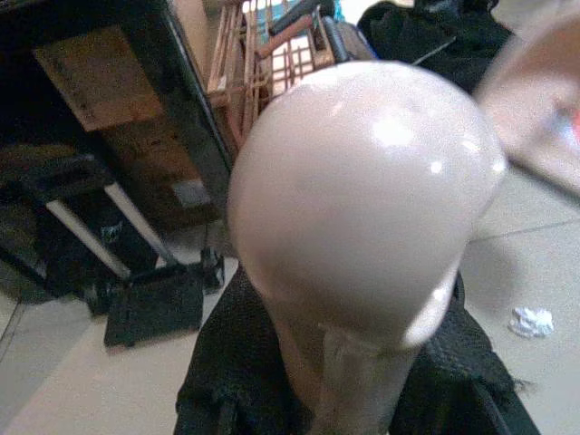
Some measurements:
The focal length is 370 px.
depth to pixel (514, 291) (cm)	78.9
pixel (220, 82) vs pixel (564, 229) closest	pixel (220, 82)
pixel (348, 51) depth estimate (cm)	90.5
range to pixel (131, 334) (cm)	86.5
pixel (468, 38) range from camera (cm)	93.2
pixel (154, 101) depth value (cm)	76.8
